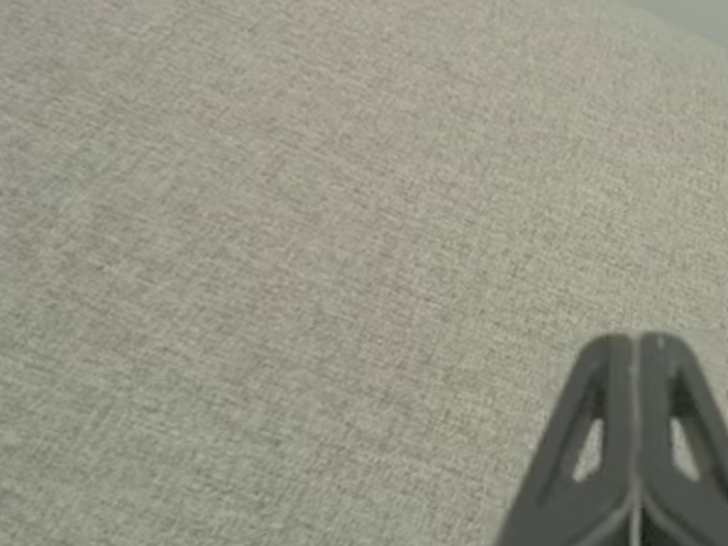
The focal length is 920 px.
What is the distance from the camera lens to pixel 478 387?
210 mm

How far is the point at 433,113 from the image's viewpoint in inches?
11.18

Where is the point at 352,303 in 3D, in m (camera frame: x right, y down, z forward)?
(-0.001, 0.007, 0.221)

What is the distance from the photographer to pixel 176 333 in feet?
0.68

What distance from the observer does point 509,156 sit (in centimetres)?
27.6

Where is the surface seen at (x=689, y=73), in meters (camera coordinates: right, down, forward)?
(0.132, -0.084, 0.354)

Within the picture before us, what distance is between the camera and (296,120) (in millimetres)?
267

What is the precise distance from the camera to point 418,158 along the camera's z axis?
0.871ft

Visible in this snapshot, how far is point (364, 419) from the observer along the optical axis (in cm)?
19.9

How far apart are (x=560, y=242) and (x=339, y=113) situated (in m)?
0.07

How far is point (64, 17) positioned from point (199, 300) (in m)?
0.11

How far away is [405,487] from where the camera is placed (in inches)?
7.44

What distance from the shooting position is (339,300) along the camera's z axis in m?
0.22

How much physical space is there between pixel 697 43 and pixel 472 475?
274 mm

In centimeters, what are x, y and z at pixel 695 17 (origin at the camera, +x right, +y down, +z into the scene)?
(24.9, -19.8, 65.6)

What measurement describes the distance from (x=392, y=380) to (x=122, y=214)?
2.91 inches
